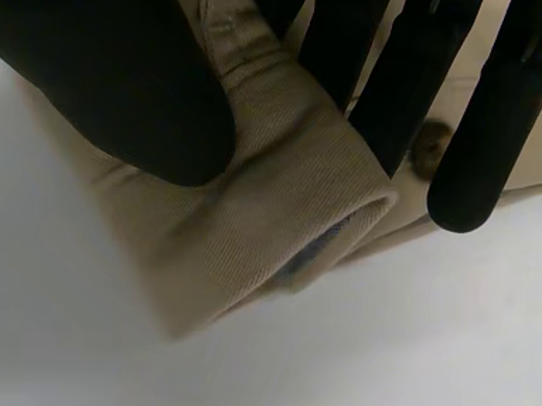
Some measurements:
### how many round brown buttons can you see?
just one

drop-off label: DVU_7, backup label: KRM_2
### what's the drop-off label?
the drop-off label is DVU_7.

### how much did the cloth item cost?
can't tell from a photo

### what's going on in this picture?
black gripper fingers are over a folded piece of tan fabric lying on a plain white surface.

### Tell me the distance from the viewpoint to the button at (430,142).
18.2 cm.

